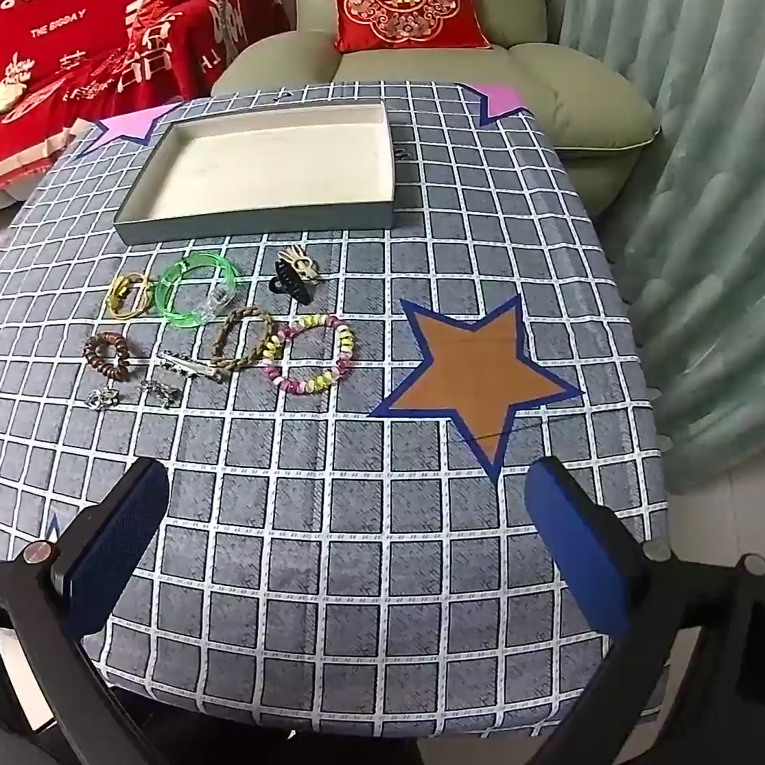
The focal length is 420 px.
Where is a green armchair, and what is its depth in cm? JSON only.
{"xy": [597, 122], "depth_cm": 66.2}
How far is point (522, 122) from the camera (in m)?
0.494
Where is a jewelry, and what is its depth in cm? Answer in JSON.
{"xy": [346, 342], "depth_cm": 32.8}
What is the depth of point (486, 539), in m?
0.249
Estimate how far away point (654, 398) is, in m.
0.787
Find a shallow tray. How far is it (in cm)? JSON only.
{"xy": [278, 169], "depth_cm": 45.4}
